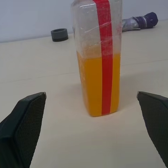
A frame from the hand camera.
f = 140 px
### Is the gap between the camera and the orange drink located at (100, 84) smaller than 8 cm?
No

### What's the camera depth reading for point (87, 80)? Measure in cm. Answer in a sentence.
The depth is 16.2 cm.

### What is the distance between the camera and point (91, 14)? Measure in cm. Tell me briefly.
Somewhere near 12.7 cm.

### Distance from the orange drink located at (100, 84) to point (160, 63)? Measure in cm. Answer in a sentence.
I'd say 20.0 cm.

